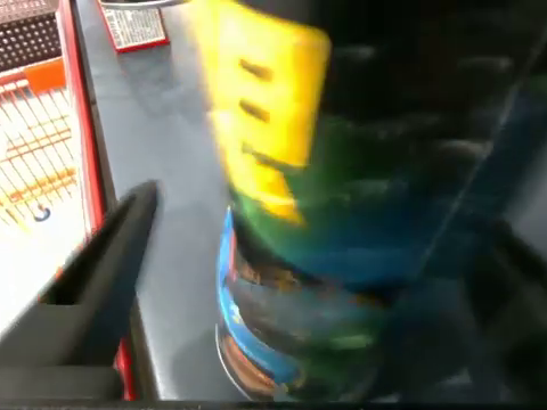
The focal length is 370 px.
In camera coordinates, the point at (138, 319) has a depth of 16.9 cm.
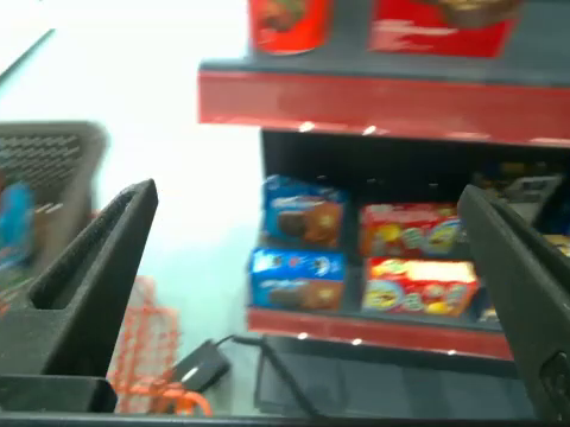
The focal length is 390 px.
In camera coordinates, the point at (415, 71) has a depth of 27.2 cm.
